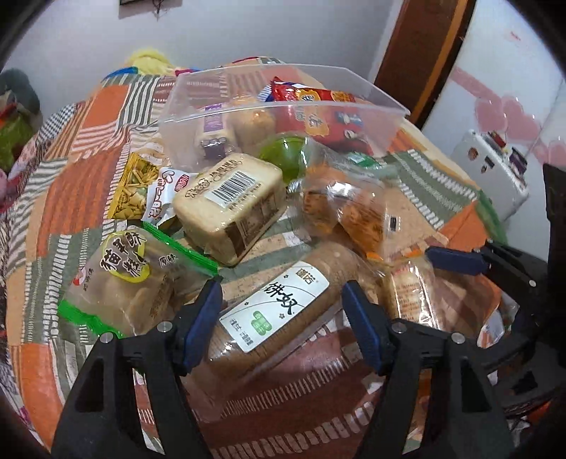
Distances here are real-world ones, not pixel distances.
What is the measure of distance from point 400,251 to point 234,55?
1669 millimetres

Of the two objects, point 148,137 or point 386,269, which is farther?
point 148,137

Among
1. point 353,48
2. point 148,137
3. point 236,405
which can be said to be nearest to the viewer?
point 236,405

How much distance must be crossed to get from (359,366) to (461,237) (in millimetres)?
169

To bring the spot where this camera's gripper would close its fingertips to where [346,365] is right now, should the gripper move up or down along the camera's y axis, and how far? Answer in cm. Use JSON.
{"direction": "down", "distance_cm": 4.5}

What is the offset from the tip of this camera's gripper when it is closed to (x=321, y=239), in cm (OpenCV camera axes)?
(2.8, -2.6, 3.1)

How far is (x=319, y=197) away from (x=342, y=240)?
0.033 meters

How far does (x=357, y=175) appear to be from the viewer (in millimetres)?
146

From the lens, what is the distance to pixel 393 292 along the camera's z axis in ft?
0.370

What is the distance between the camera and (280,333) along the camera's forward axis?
0.095 metres

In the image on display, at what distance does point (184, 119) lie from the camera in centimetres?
14.1

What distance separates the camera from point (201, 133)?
0.516ft

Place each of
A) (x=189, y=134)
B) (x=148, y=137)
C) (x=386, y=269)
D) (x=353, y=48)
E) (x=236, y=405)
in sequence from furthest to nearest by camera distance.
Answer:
(x=353, y=48)
(x=148, y=137)
(x=189, y=134)
(x=386, y=269)
(x=236, y=405)

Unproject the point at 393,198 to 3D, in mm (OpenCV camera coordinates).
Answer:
(111, -30, 199)

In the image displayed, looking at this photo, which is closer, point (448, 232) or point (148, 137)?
point (448, 232)

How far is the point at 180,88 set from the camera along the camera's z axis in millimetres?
197

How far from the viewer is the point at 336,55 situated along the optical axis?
1.458m

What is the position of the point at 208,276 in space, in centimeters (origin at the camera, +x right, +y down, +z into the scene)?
(-5.1, 3.3, 13.9)

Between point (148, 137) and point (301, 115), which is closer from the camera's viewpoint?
point (301, 115)

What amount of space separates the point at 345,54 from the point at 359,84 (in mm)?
1908

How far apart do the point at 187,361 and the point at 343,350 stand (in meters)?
0.089

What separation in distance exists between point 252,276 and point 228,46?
64.68 inches

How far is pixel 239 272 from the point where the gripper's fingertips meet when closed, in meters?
0.034

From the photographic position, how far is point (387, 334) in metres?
0.071

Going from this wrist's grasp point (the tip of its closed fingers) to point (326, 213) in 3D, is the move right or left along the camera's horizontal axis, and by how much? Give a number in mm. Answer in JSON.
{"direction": "right", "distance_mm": 28}

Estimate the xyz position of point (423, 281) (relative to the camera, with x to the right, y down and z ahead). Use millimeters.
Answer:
(86, 33, 111)

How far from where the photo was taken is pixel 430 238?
0.554 feet
